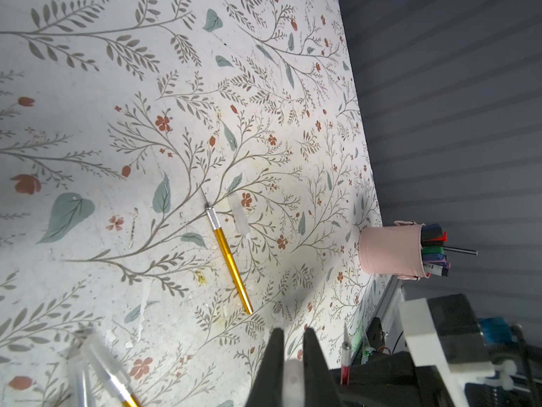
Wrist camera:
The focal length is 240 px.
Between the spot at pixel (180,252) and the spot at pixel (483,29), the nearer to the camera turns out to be the spot at pixel (180,252).
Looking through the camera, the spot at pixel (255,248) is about 27.4 centimetres away.
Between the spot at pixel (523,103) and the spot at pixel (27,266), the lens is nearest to the spot at pixel (27,266).
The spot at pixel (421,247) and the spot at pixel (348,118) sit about 28.1 centimetres from each other.
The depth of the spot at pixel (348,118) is 49.4 centimetres.
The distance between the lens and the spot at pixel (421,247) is 40.1 centimetres.
